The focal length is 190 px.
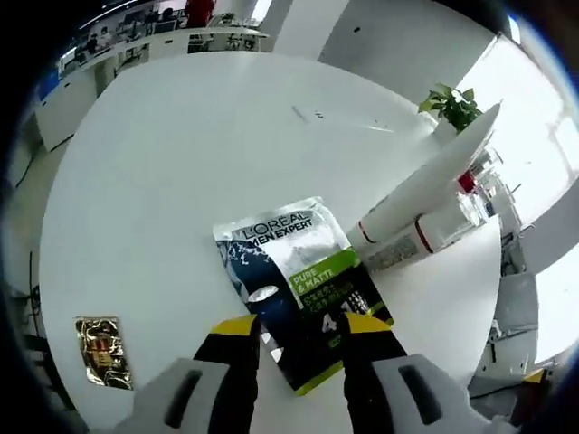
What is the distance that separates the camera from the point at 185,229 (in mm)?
135

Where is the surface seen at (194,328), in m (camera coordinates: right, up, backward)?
(-0.071, -0.068, -0.104)

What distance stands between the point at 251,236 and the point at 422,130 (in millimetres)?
837

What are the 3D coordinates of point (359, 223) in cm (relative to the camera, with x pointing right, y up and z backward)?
(5.3, 0.4, -16.0)

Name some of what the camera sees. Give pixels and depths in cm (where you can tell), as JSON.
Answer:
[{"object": "gold packet", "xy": [102, 351]}, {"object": "white table", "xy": [181, 181], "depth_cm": 15.2}]

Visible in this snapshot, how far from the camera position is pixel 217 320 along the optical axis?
113 millimetres

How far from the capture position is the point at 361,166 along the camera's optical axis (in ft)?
0.845

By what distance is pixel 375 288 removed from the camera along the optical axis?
0.164 meters

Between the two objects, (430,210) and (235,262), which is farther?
(235,262)

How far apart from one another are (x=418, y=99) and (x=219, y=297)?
8.444 ft

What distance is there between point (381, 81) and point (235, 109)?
2575 mm

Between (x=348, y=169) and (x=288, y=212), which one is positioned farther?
(x=348, y=169)

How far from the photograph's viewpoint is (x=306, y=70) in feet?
1.542

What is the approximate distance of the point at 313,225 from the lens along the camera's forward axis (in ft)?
0.581

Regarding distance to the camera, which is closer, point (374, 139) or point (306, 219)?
point (306, 219)

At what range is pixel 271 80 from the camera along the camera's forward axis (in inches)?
13.06

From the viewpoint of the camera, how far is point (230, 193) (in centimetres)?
16.5

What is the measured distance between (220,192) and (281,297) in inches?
4.18
